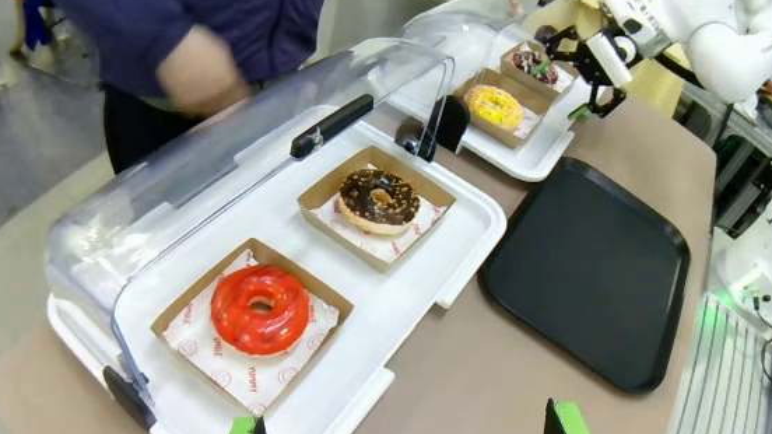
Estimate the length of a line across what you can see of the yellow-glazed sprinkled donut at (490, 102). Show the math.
Actual span ≈ 9.4 cm
Edges: (467, 91), (521, 118)
Span in the image = √((521 - 467)² + (118 - 91)²) = 60 px
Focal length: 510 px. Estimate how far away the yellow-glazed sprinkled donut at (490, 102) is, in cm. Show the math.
Depth = focal length · actual span / span in the image = 510 · 9.4 / 60 = 79.9 cm
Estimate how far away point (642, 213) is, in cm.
71.2
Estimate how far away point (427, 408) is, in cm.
47.1
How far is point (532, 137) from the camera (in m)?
0.756
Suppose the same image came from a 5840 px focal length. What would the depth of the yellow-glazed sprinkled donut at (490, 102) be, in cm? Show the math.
Depth = focal length · actual span / span in the image = 5840 · 9.4 / 60 = 914.9 cm
